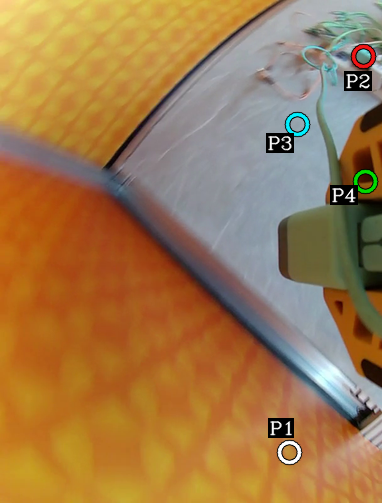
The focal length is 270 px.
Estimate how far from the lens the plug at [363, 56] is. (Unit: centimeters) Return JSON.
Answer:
{"estimate_cm": 27.7}
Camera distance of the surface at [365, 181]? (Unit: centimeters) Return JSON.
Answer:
{"estimate_cm": 6.5}
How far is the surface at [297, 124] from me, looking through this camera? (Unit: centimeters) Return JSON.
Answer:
{"estimate_cm": 38.9}
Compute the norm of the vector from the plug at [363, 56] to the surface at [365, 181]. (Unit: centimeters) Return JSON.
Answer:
{"estimate_cm": 43.8}
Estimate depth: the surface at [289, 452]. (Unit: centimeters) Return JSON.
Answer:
{"estimate_cm": 19.3}
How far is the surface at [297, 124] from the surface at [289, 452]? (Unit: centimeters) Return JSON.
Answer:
{"estimate_cm": 46.8}
